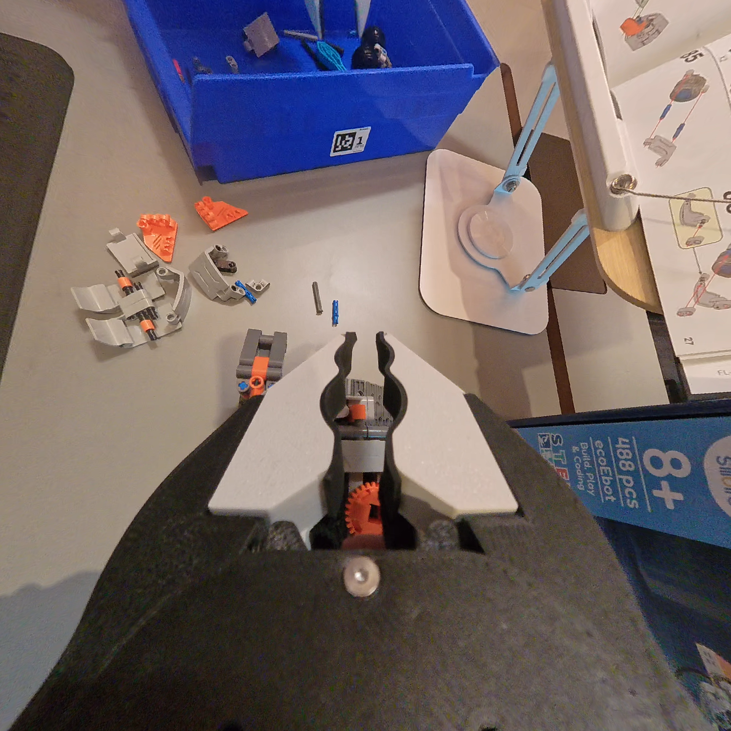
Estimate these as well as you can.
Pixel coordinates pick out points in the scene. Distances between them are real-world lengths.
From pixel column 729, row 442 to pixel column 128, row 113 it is 500 mm.
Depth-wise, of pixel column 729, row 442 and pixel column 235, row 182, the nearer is pixel column 729, row 442.
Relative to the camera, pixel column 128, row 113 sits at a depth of 290 mm.
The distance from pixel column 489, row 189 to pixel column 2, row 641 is 585 mm.
